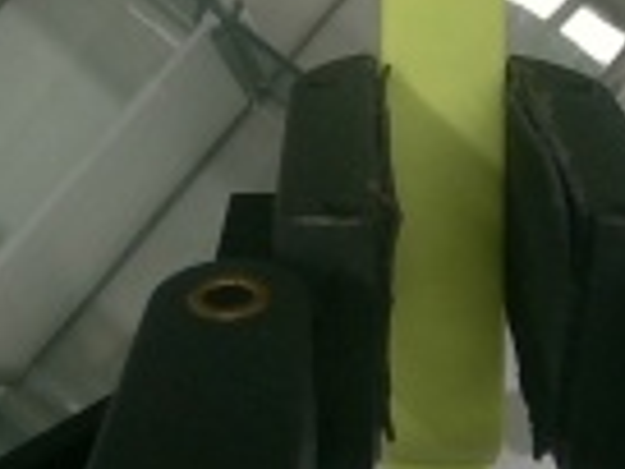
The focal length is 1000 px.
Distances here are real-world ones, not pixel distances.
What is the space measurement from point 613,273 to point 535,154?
0.65 inches

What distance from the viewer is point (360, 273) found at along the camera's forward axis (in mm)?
77

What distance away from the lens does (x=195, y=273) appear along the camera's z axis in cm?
7.4

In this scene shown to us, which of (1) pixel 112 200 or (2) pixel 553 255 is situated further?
(1) pixel 112 200

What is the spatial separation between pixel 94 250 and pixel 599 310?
0.099 metres

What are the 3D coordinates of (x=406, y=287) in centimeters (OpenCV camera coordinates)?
(0.9, 0.5, 9.6)

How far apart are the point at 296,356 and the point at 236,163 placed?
10.9 centimetres

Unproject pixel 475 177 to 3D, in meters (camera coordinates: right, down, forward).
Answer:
(0.016, -0.006, 0.097)

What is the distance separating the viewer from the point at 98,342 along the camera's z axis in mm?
171

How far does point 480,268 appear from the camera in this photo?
0.097 m

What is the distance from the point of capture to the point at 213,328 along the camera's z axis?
6.9 centimetres

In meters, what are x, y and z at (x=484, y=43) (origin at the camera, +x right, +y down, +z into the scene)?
(0.018, -0.019, 0.099)

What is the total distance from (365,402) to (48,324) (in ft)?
0.310

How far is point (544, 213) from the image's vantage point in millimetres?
84

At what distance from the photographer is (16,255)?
0.443 ft

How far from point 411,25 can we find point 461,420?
0.039 m

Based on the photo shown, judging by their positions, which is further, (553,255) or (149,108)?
(149,108)

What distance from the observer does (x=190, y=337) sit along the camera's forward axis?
6.8cm

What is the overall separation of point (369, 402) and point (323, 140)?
2.2cm

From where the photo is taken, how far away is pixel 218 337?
6.8cm
